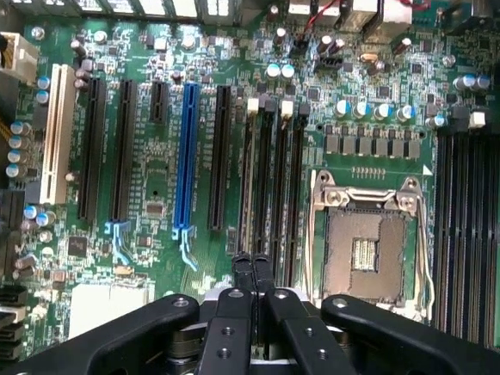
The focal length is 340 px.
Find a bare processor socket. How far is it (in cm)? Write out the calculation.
Pixel: (368, 251)
Endpoints: (327, 253), (401, 257)
Apparent size = √((401 − 327)² + (257 − 253)²) = 74 px
Real size ≈ 4.8 cm
Depth = focal length × real size ÷ apparent size = 340 × 4.8 ÷ 74 = 22.1 cm
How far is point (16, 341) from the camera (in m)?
0.211
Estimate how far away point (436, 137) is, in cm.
21.7
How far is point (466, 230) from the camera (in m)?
0.213
